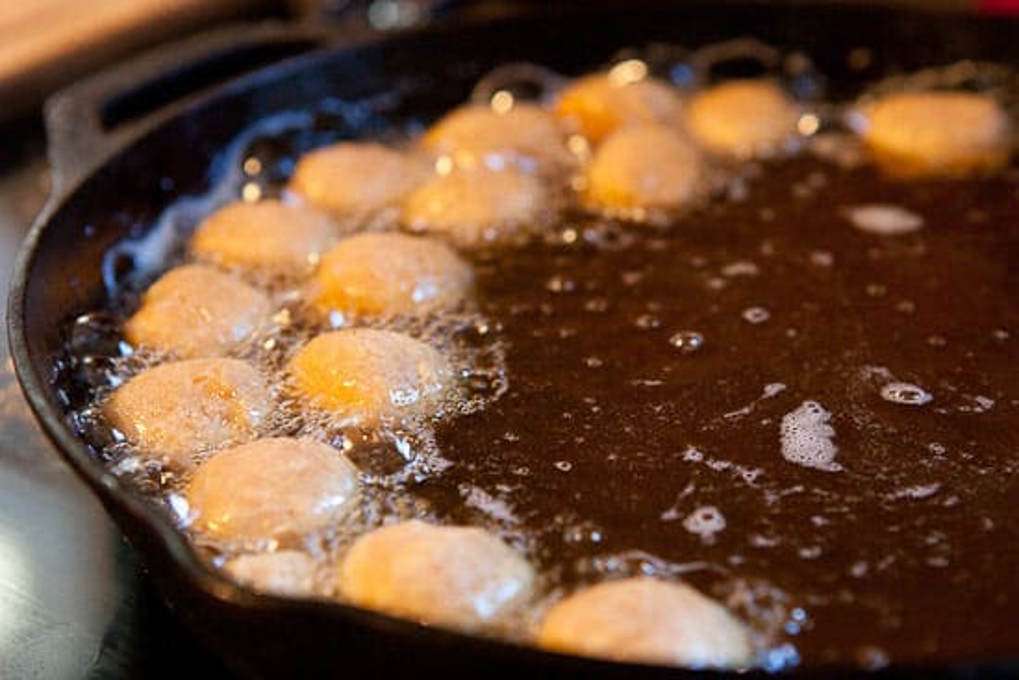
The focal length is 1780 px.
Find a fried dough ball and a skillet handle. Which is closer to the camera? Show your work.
Fried dough ball: at (647, 627), depth ≈ 36.8 cm
Skillet handle: at (158, 89), depth ≈ 53.6 cm
Depths: 36.8 < 53.6
Answer: fried dough ball
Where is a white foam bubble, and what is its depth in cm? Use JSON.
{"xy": [884, 219], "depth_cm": 51.8}
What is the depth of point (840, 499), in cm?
41.7
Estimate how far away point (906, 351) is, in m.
0.46
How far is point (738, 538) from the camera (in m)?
0.41
